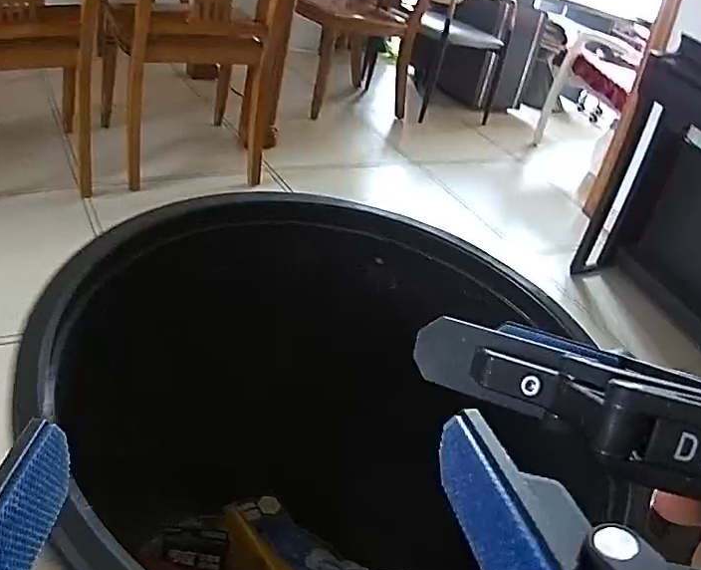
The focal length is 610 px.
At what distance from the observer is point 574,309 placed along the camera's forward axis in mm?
1971

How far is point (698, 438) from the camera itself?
0.134 meters

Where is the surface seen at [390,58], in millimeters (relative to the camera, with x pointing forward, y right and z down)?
(3388, 259, -1296)

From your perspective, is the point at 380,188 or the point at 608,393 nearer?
the point at 608,393

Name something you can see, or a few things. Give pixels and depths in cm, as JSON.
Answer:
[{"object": "black round trash bin", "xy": [109, 300], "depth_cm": 27.4}]

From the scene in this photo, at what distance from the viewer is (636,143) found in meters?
1.890

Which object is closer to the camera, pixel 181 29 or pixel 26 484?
pixel 26 484

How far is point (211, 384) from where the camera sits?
0.380 metres

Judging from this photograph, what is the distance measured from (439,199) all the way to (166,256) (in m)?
2.091

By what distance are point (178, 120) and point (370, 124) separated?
922 mm

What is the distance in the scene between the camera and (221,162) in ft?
6.848

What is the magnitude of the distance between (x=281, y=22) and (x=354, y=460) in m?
1.654

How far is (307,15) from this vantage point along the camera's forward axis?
8.611 ft

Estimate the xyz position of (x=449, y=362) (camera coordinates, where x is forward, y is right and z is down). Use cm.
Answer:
(18.6, 3.1, 2.3)

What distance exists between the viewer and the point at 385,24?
2636 mm

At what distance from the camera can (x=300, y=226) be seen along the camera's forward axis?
373 millimetres

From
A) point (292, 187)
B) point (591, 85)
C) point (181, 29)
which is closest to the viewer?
point (181, 29)

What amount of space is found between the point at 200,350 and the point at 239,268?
0.054m
